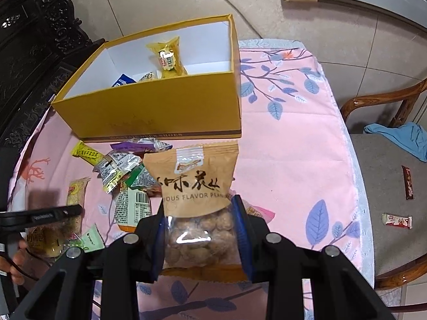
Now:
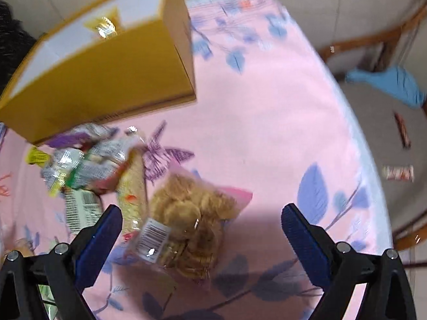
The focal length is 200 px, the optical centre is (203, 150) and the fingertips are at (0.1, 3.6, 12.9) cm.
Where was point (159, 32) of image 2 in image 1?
[225, 82]
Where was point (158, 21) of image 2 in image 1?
[227, 74]
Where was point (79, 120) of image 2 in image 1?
[137, 131]
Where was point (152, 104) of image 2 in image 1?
[206, 132]
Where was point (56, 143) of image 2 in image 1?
[118, 146]
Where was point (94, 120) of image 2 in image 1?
[153, 135]
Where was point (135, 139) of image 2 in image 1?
[193, 158]
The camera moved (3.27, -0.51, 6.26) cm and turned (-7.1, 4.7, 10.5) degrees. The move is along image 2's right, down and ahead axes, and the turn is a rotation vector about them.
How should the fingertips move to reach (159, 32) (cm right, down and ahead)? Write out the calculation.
Same point in image 1: (225, 82)
Lens distortion: too large to triangulate
Depth by eye ≈ 14.5 cm
Right of the camera ≈ -3.7 cm
Down from the camera ≈ -10.0 cm
From the fingertips = (right, down, depth) - fingertips = (-3.7, -10.0, 14.5) - (0.1, 3.6, 12.9) = (-3.8, -13.6, 1.6) cm
Between the fingers? no
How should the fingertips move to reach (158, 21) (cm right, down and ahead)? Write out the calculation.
Same point in image 1: (227, 74)
Lens distortion: too large to triangulate
Depth by eye ≈ 13.5 cm
Right of the camera ≈ -3.6 cm
Down from the camera ≈ -10.5 cm
From the fingertips = (right, down, depth) - fingertips = (-3.6, -10.5, 13.5) - (0.1, 3.6, 12.9) = (-3.7, -14.1, 0.6) cm
Between the fingers? no
